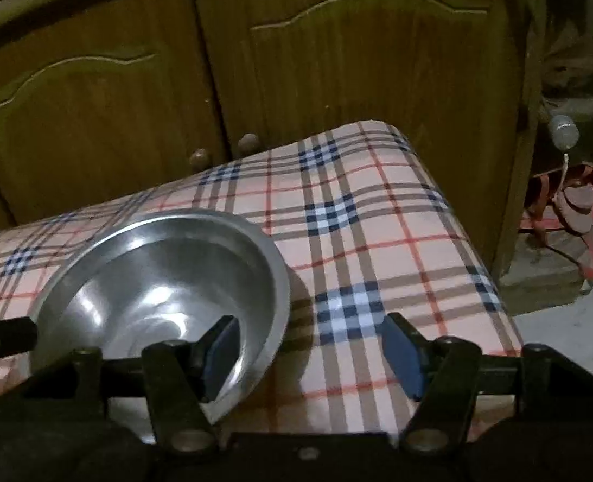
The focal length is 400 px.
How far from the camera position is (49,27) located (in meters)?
0.36

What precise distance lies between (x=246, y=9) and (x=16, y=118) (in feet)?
1.10

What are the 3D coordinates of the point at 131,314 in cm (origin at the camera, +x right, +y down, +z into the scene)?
(-9.7, 4.3, 22.0)

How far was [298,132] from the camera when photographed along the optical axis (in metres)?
0.46

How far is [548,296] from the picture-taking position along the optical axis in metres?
0.71

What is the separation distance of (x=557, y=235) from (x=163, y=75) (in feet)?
2.55

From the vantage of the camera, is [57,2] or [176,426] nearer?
[176,426]

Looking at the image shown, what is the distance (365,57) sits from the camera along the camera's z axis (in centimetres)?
40.2

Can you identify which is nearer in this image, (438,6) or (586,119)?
(438,6)

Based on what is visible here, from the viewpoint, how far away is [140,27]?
0.37 m

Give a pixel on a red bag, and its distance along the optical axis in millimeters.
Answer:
(573, 209), 695 millimeters

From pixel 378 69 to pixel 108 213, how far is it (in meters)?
0.33

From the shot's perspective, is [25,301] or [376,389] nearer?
[376,389]

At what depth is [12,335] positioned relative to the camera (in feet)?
0.54

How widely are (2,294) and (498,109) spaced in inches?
22.90

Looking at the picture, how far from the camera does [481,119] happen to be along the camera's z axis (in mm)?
448

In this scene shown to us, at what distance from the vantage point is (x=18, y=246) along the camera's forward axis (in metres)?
0.35

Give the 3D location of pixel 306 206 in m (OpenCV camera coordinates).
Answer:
(0.008, -0.028, 0.335)
